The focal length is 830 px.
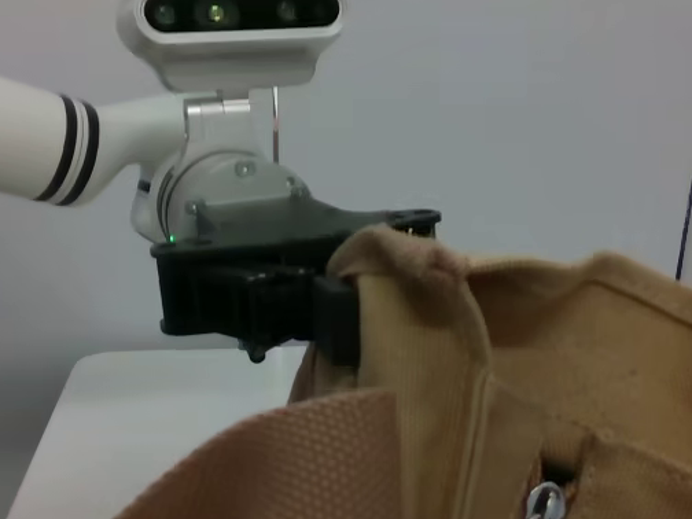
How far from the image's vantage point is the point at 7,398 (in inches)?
32.01

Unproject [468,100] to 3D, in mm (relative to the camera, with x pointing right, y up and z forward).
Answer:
(117, 152, 793)

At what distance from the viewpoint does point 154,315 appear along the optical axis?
80.3cm

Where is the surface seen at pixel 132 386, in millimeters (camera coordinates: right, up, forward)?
(-189, -112, 742)

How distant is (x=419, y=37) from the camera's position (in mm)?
766

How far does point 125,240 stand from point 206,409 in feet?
0.590

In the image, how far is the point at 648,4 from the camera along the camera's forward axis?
78.2cm

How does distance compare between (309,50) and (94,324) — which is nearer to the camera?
(309,50)

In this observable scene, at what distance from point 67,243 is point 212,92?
0.474 metres

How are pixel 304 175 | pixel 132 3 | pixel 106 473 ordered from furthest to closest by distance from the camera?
pixel 304 175 > pixel 106 473 > pixel 132 3

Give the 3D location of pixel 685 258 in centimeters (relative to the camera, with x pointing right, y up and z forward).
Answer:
(35.9, 0.1, 87.8)

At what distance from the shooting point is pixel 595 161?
0.830m

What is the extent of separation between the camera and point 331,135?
78.7 cm

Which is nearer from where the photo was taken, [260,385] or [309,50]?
[309,50]

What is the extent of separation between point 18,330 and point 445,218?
422mm

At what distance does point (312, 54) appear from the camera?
32.2 cm

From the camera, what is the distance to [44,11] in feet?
2.344

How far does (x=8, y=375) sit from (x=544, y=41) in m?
0.598

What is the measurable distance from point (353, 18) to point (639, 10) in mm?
270

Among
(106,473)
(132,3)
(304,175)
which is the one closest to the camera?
(132,3)

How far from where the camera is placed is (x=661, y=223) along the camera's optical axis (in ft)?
2.824

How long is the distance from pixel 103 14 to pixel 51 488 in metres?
0.391

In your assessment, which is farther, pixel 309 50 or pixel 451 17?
pixel 451 17
